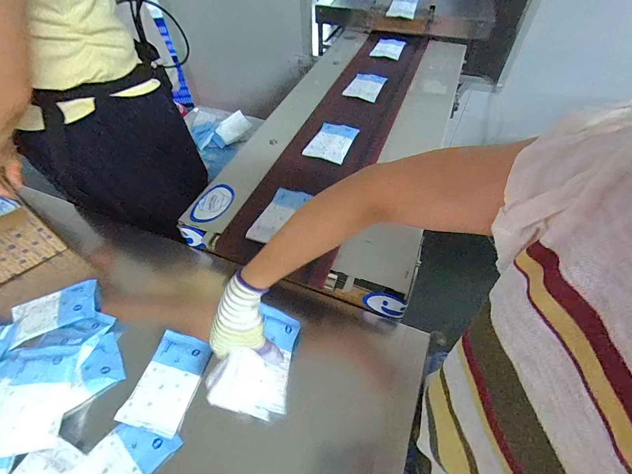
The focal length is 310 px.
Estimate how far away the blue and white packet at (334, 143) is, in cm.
68.3
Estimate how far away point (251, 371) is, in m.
0.429
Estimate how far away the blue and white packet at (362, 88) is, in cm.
84.3
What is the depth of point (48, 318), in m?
0.524
